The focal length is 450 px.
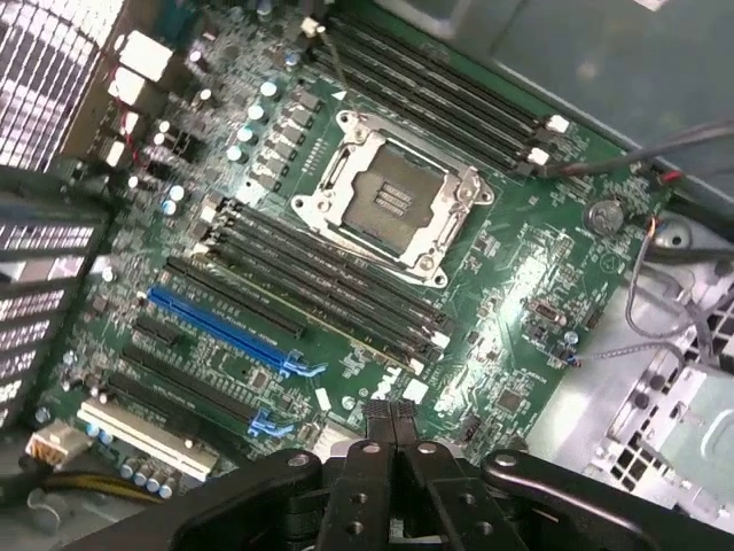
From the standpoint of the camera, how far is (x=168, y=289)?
275 millimetres

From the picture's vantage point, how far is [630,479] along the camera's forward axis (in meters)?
0.274

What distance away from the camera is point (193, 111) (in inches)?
10.43

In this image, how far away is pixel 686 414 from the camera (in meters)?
0.196

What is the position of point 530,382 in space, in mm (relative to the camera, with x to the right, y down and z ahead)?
(101, 63, 277)

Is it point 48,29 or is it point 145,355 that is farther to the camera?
point 145,355

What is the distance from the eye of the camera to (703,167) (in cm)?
24.3

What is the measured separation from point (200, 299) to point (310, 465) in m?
0.200

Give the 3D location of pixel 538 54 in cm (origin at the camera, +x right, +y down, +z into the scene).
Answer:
(8.7, -11.4, 22.6)

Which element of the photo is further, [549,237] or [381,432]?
[549,237]

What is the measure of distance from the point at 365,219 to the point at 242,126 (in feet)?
0.298

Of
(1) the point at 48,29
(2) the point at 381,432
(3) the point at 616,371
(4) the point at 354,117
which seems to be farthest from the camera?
(3) the point at 616,371

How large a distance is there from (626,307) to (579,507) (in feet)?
0.757

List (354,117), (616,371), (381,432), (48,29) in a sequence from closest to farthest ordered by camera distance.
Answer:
(381,432), (48,29), (354,117), (616,371)

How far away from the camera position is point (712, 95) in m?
0.191

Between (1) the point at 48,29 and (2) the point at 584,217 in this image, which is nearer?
(1) the point at 48,29

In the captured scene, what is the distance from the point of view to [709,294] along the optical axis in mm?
287

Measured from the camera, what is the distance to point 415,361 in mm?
257

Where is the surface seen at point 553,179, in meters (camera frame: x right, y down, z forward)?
(0.111, -0.060, 0.266)

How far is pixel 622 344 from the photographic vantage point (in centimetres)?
28.3

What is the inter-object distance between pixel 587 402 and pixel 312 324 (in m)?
0.185

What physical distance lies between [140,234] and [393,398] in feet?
0.605

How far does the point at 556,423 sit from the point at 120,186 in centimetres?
31.1
